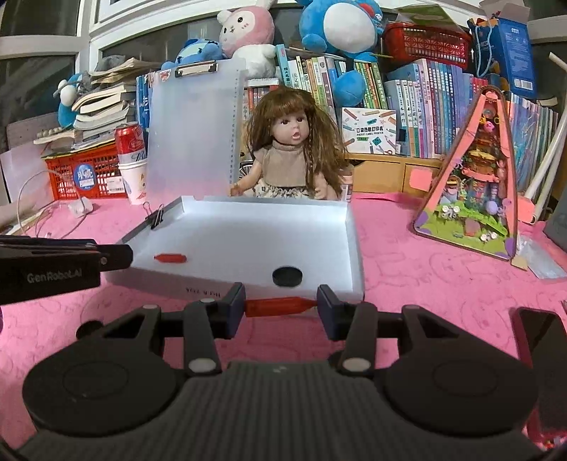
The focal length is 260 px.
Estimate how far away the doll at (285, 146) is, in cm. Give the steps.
Actual size ≈ 18.4 cm
Edges: (247, 139), (344, 157)
Size in the image = sqrt((344 - 247)^2 + (157 - 139)^2) = 99 px
Depth = focal length * actual size / size in the image = 260 * 18.4 / 99 = 48.3 cm
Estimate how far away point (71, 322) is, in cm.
20.8
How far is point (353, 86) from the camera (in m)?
0.465
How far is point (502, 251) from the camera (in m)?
0.298
